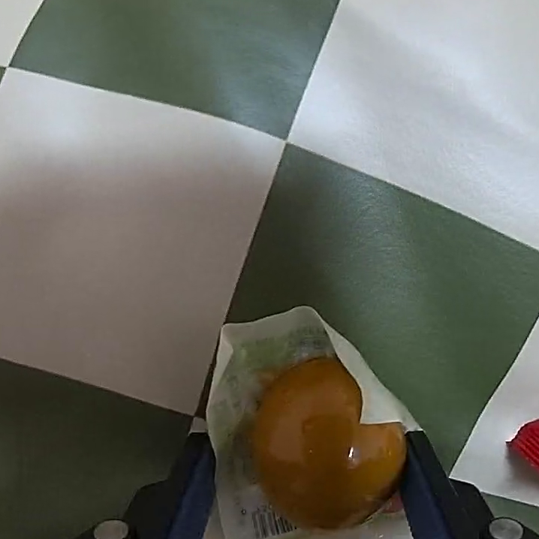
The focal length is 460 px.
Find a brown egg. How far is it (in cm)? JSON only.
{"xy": [327, 470], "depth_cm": 10.1}
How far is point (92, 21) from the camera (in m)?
0.10
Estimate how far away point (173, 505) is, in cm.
8.3
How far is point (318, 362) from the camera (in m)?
0.11
